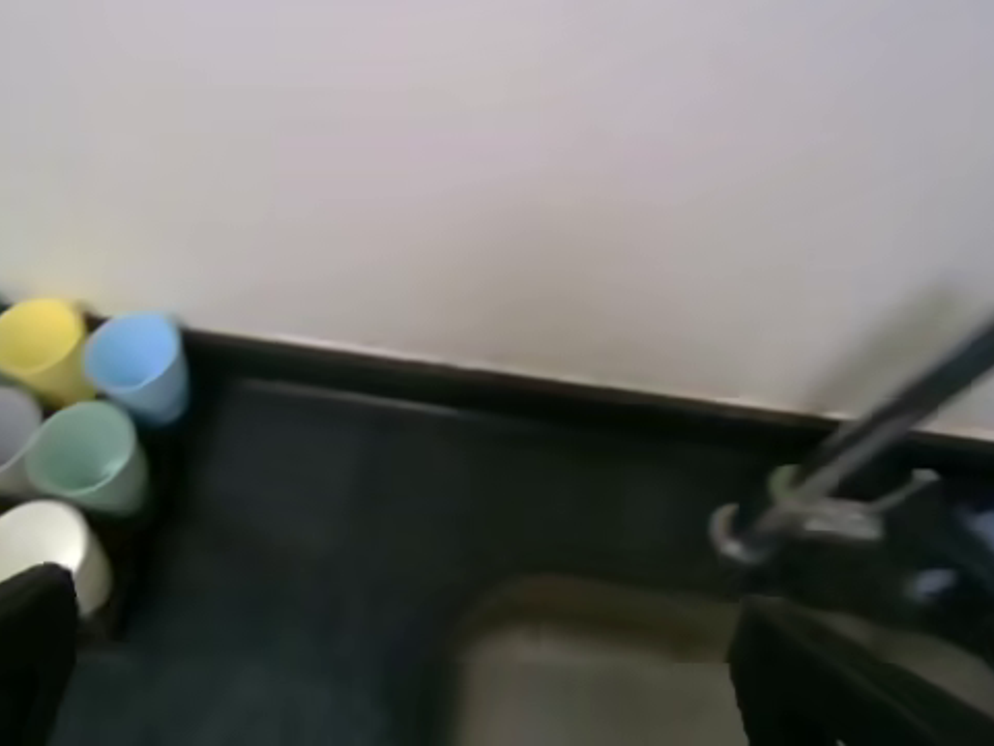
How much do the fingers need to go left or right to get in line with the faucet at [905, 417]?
29.8 centimetres right
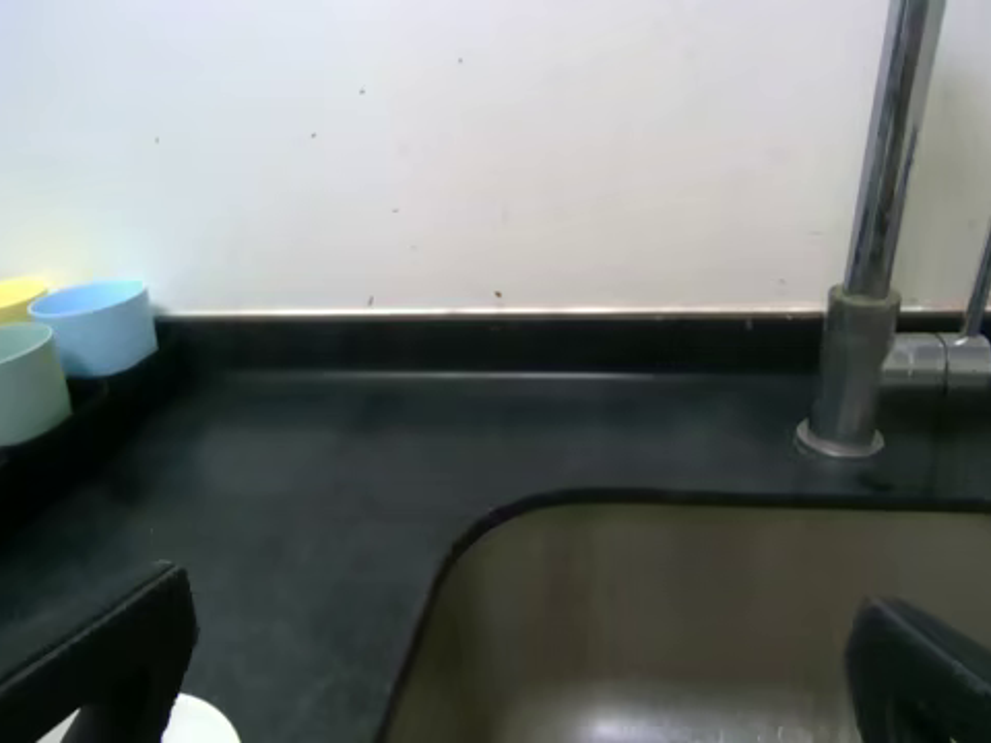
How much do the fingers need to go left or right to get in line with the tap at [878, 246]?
18.1 centimetres right
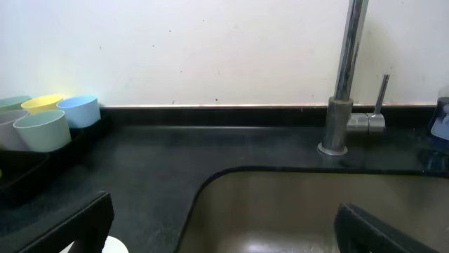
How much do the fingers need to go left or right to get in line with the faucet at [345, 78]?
17.9 centimetres right
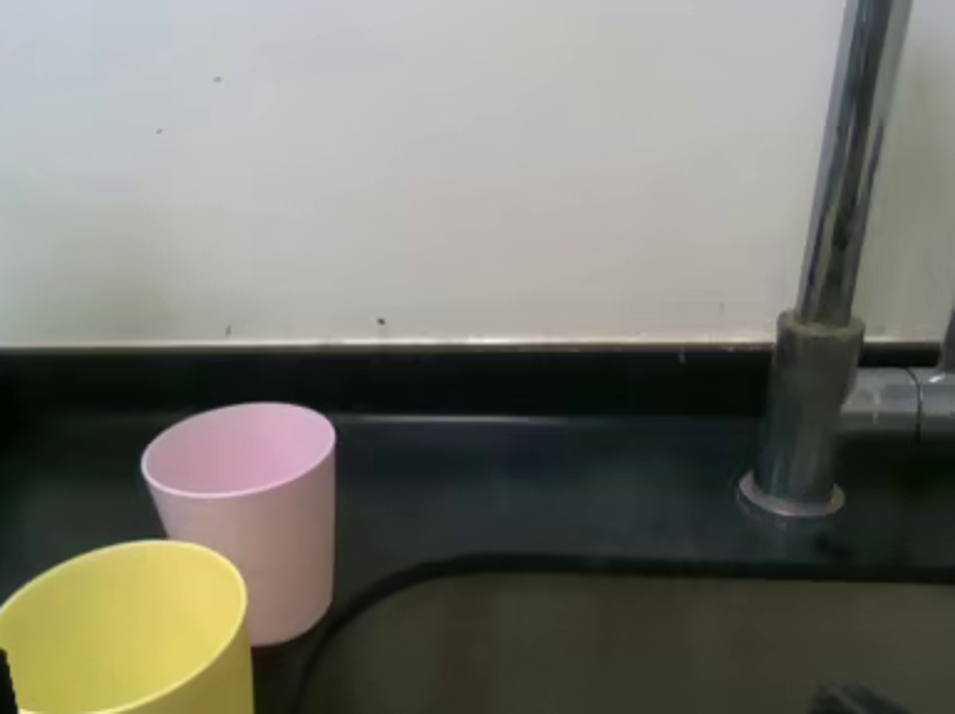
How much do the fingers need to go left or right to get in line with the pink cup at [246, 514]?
6.2 centimetres left
